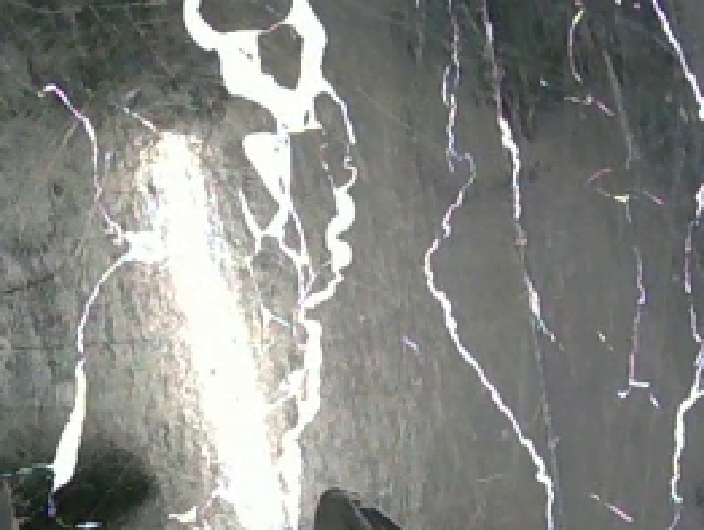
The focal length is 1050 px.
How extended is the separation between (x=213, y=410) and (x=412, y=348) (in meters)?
0.04

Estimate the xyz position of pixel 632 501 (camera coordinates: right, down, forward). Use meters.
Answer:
(0.059, 0.051, 0.233)

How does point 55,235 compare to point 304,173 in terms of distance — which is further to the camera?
point 304,173

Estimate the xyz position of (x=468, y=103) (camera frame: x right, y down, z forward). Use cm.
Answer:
(2.0, -2.9, 20.3)

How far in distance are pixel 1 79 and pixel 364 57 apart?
6.6cm

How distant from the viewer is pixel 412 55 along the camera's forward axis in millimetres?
194

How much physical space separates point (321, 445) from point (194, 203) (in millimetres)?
48

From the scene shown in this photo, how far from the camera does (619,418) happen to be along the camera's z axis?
230 millimetres

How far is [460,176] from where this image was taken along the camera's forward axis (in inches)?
7.94

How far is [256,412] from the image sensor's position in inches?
6.80

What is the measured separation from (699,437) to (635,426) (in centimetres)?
2.3

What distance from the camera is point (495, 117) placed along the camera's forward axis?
0.21m

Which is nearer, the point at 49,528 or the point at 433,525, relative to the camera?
the point at 49,528

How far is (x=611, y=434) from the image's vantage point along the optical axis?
0.749 ft

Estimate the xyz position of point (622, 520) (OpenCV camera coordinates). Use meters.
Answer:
(0.057, 0.055, 0.231)

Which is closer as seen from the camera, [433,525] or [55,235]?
[55,235]

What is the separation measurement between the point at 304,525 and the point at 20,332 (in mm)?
62

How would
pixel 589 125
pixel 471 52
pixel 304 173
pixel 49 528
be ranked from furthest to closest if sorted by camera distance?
1. pixel 589 125
2. pixel 471 52
3. pixel 304 173
4. pixel 49 528

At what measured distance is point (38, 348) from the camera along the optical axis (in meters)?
0.15

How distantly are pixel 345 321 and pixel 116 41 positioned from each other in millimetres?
61

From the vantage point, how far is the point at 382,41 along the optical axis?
190 millimetres

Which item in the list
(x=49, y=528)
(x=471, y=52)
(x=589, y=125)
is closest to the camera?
(x=49, y=528)

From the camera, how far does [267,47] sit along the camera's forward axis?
6.89 inches
